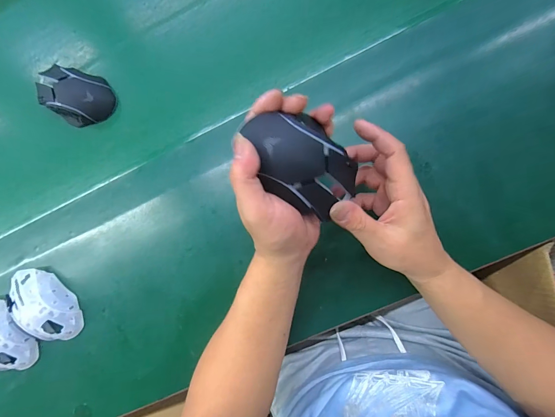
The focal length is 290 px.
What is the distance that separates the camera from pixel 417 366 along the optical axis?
1.156 feet

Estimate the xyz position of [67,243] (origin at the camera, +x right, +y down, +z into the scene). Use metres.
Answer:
(-0.299, 0.050, 0.408)

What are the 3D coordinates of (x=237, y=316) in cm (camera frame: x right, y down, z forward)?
(-4.1, 11.0, 29.2)

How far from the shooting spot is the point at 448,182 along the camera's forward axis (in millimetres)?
343

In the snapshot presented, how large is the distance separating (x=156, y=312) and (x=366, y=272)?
281 millimetres

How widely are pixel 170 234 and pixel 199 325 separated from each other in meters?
0.13

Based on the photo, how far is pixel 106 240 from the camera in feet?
1.31

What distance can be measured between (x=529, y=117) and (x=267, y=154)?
345 millimetres

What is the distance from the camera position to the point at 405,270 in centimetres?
27.5

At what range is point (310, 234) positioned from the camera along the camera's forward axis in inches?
10.75

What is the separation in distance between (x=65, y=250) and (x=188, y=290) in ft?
0.63

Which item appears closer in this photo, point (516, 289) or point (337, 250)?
point (337, 250)

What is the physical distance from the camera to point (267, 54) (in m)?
0.40

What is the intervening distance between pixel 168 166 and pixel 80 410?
35.7cm

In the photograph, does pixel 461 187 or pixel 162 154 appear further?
pixel 162 154

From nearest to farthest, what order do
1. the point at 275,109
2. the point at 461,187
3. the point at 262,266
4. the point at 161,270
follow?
1. the point at 275,109
2. the point at 262,266
3. the point at 461,187
4. the point at 161,270

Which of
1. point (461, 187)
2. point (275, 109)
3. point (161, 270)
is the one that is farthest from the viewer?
point (161, 270)

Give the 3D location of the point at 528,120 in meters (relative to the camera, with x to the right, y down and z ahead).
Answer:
(0.304, -0.107, 0.348)

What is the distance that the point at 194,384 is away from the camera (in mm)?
311

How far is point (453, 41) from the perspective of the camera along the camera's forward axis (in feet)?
1.19

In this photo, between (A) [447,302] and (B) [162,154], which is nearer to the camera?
(A) [447,302]

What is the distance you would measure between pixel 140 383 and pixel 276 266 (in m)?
0.28

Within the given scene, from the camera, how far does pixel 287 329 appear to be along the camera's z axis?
0.31m
